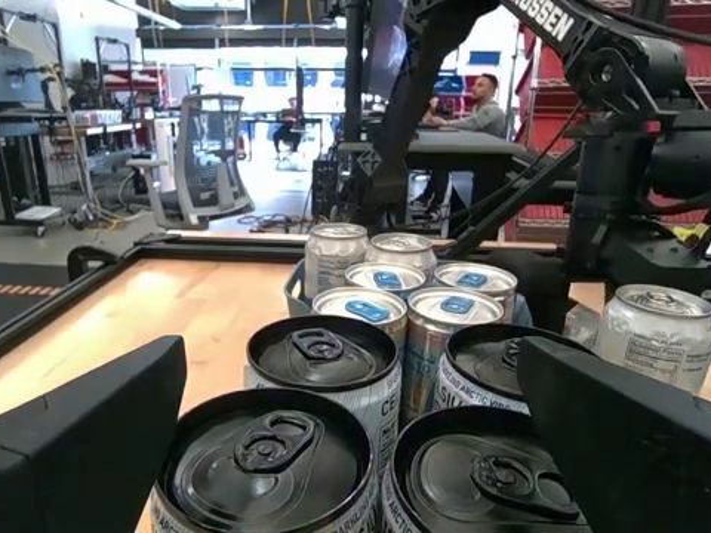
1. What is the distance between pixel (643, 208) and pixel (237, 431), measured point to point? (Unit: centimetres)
38.0
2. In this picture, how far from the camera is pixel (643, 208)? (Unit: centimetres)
39.5
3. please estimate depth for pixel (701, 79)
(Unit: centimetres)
262.3
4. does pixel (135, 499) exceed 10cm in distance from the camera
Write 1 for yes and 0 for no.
0
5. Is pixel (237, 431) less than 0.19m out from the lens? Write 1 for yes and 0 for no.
1
